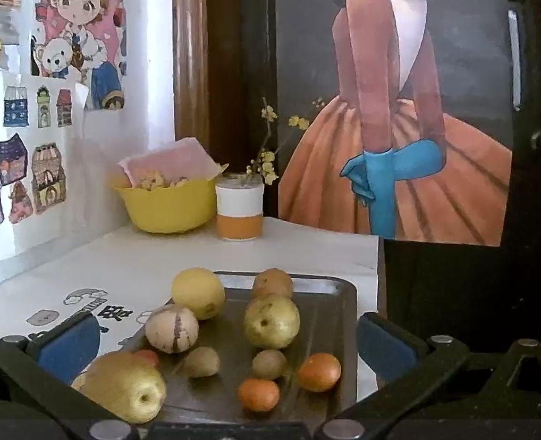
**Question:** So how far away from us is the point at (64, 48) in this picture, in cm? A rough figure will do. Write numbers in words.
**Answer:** fifty-four centimetres

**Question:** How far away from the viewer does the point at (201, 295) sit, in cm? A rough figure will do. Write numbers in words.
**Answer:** forty centimetres

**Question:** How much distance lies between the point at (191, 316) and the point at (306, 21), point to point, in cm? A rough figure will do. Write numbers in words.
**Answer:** eighty centimetres

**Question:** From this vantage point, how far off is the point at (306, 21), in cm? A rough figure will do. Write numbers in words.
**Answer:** eighty-nine centimetres

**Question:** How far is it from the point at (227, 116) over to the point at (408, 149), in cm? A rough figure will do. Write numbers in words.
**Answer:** forty-four centimetres

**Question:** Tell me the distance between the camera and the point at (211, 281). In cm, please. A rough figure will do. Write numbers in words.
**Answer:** forty-one centimetres

